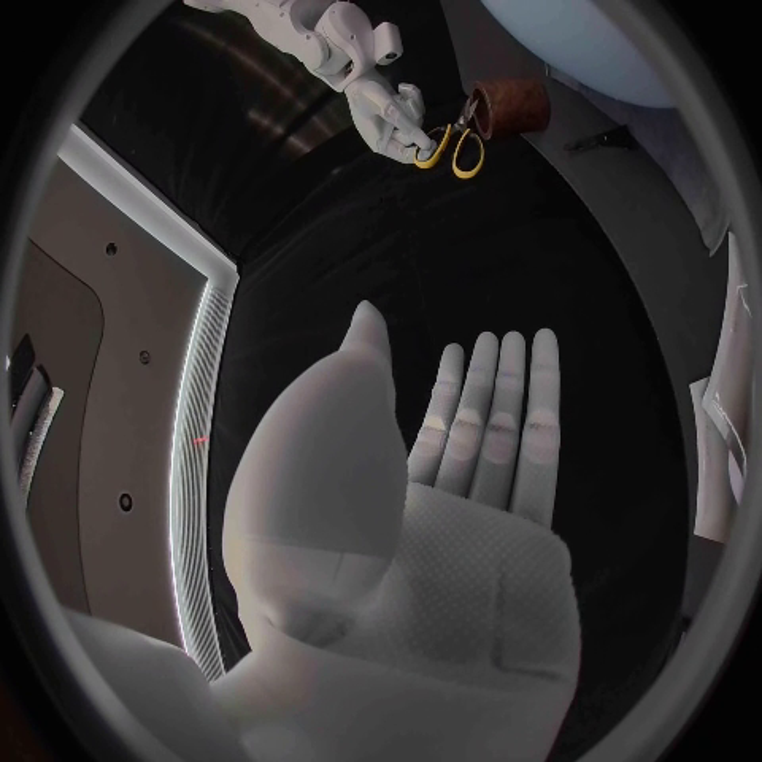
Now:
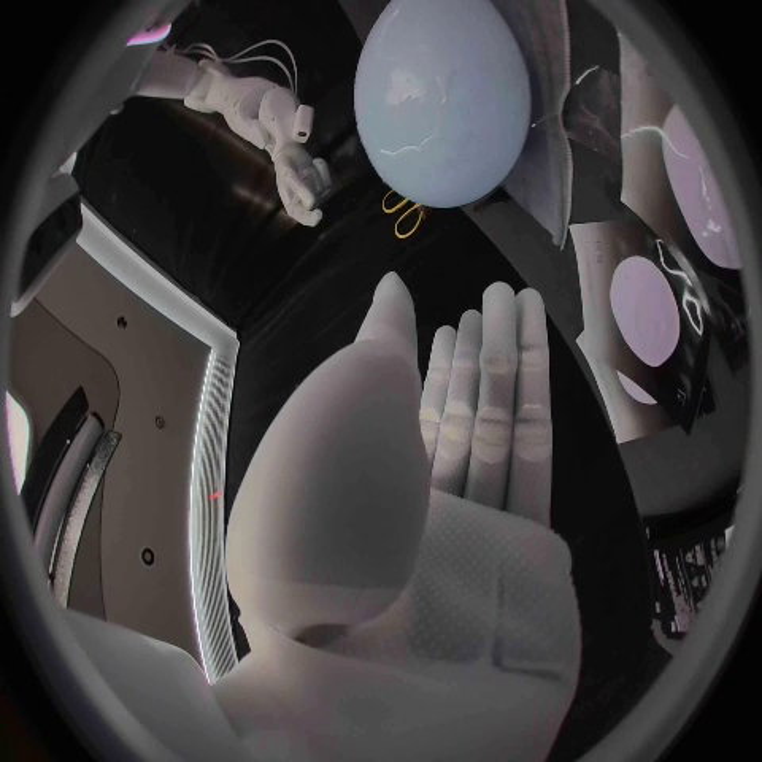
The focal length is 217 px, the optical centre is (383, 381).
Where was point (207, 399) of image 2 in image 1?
[198, 334]
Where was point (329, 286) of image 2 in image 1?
[344, 223]
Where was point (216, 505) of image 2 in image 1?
[201, 452]
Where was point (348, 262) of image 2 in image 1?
[369, 200]
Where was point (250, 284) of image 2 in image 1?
[255, 213]
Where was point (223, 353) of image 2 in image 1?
[220, 285]
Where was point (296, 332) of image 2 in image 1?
[300, 271]
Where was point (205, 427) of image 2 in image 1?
[194, 365]
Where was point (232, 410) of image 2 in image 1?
[225, 348]
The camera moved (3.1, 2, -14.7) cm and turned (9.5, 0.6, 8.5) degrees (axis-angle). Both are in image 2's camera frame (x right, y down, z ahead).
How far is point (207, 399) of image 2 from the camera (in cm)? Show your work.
Match in image 1: (198, 334)
Lens distortion: too large to triangulate
Estimated depth ≈ 126.0 cm
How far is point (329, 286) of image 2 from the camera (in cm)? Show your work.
Match in image 1: (344, 223)
Lens distortion: too large to triangulate
Estimated depth ≈ 112.2 cm
